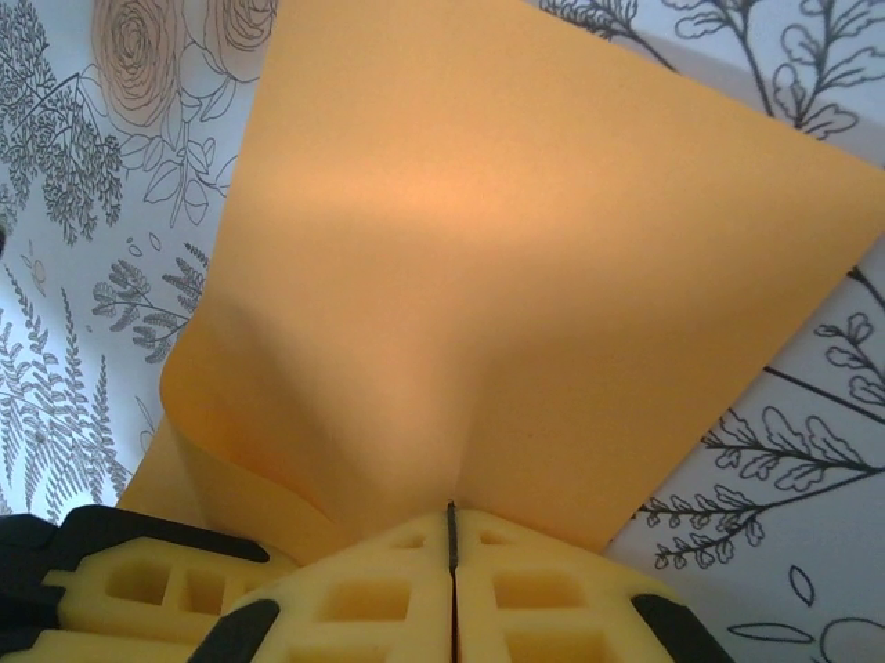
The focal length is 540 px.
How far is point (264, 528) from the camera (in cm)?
12.2
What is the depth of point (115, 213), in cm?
14.1
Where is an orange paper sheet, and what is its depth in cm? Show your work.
Position in the image: (515, 252)
Endpoints: (459, 500), (605, 42)
Span in the image = √((605 - 459)² + (500 - 42)²) = 481 px
Real span ≈ 7.2 cm
Distance = focal length · real span / span in the image = 540 · 7.2 / 481 = 8.1 cm
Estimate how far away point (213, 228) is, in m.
0.12
